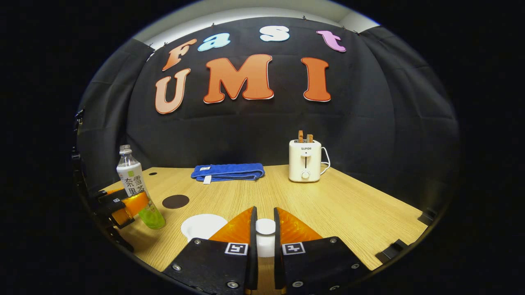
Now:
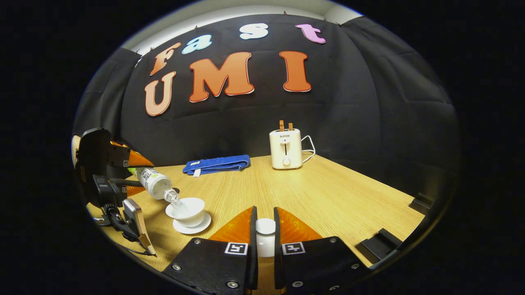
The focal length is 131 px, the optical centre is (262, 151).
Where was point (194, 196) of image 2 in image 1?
[207, 208]
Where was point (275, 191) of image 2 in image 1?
[295, 205]
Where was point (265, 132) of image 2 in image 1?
[282, 141]
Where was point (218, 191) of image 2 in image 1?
[234, 204]
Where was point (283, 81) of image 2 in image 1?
[303, 89]
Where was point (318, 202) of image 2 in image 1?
[341, 219]
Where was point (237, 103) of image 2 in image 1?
[254, 108]
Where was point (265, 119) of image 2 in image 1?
[283, 128]
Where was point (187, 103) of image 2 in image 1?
[200, 103]
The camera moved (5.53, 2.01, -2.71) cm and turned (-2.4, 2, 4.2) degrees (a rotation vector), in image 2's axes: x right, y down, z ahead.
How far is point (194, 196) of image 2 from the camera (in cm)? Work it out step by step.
In image 1: (207, 208)
Lens distortion: too large to triangulate
Depth by eye ≈ 34.3 cm
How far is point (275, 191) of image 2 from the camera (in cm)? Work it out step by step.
In image 1: (295, 205)
Lens distortion: too large to triangulate
Depth by eye ≈ 35.1 cm
